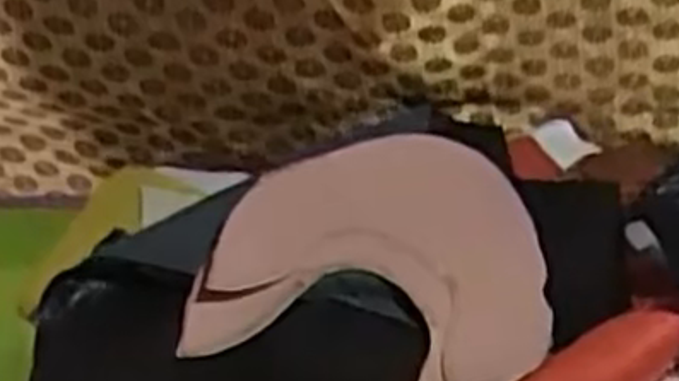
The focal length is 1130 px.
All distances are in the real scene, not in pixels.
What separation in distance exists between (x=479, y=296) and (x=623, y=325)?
0.092 meters

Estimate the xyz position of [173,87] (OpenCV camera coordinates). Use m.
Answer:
(-0.095, -0.059, 0.649)

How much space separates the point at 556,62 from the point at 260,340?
24.5cm

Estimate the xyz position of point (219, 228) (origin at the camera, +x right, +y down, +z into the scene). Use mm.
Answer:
(-59, 18, 551)

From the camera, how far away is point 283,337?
21.28 inches

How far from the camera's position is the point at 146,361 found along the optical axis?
0.532m

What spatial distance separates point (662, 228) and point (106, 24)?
0.308 m

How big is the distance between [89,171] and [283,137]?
0.139 metres

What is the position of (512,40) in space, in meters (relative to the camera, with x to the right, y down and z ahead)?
(0.095, -0.083, 0.634)

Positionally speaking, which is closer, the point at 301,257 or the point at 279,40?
the point at 301,257

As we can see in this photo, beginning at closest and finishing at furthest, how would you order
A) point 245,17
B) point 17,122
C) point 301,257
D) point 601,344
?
point 601,344 → point 301,257 → point 245,17 → point 17,122

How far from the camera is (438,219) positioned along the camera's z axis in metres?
0.581

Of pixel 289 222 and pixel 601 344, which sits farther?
pixel 289 222

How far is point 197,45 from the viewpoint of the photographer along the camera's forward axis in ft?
2.048

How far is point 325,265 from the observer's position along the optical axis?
1.832 feet

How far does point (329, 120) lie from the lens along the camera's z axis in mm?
679

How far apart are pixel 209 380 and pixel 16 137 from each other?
271 mm

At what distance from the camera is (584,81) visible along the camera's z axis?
0.668 metres

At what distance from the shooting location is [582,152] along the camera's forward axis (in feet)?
2.148

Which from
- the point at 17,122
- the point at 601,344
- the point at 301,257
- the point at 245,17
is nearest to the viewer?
the point at 601,344

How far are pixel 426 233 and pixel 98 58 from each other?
0.210 m

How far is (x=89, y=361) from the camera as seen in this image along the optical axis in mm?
542

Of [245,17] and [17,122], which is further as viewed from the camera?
[17,122]
